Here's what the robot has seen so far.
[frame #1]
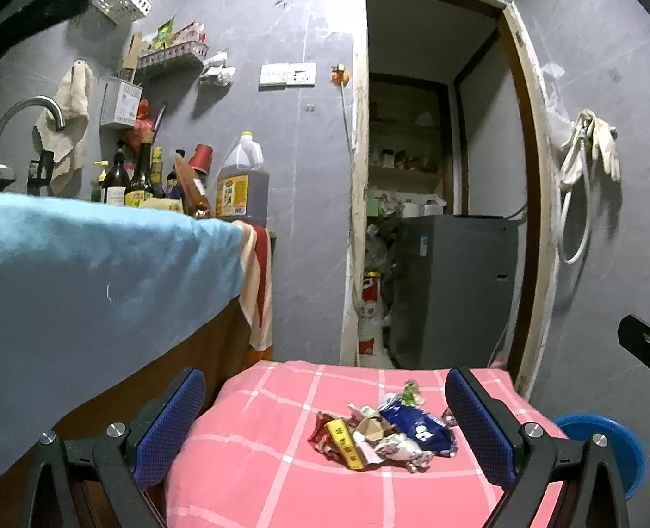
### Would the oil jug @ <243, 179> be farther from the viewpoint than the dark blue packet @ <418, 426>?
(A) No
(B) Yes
B

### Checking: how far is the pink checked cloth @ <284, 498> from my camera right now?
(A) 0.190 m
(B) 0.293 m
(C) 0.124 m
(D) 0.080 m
A

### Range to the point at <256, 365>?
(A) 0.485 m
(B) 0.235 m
A

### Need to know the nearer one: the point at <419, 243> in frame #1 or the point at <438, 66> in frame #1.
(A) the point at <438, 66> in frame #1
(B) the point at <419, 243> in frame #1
B

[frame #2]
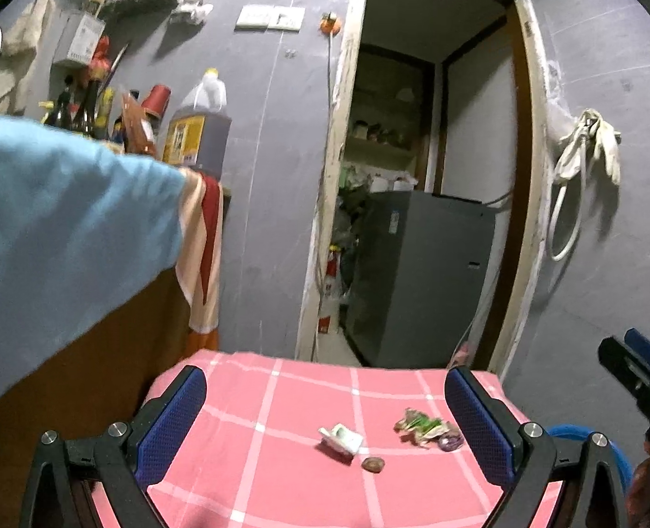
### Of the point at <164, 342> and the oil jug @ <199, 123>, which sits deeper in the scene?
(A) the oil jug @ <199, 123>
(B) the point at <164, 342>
A

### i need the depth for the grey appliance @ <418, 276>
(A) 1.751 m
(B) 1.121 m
B

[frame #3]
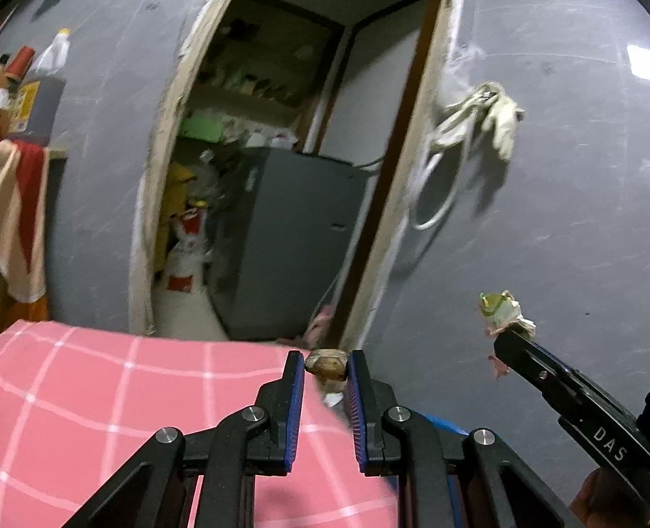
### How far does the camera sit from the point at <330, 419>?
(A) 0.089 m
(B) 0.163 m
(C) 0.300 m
C

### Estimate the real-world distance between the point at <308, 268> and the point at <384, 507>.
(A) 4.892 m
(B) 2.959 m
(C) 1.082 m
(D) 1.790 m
C

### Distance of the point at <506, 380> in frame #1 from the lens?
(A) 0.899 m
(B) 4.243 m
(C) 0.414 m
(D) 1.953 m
C

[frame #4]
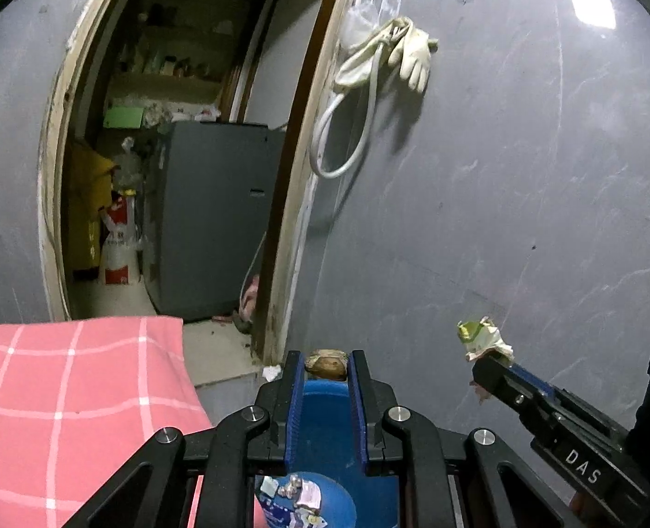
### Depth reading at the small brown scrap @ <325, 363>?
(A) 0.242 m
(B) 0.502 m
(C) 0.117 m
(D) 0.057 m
C

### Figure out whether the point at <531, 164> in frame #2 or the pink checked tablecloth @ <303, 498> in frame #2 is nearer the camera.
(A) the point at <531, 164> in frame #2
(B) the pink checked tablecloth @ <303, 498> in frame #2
B

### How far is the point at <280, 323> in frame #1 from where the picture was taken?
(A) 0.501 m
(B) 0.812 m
B

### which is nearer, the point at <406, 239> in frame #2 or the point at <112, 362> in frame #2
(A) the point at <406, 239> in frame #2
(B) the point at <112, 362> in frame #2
B

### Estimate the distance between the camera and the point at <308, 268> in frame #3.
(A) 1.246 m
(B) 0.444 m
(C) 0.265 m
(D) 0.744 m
A

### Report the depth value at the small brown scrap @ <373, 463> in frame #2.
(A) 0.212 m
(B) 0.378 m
A

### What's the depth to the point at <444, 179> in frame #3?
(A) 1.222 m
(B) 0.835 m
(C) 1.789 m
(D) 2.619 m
B

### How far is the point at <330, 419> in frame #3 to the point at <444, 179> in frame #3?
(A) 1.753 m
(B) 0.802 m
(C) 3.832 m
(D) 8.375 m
B

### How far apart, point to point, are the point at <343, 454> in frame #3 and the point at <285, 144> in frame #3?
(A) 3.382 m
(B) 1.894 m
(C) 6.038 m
B

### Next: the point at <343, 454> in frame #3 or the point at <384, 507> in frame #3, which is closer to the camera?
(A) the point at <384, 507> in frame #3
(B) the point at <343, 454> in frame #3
A

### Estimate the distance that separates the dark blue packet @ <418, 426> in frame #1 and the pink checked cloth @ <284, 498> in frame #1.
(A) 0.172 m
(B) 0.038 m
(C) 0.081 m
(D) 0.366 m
A

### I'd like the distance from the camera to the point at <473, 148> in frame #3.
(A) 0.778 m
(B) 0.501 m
A

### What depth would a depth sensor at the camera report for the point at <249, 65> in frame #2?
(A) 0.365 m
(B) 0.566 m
B

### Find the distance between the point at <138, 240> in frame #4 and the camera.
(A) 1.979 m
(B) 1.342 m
B

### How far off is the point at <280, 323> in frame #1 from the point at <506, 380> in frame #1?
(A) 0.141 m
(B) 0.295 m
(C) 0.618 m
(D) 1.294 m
C

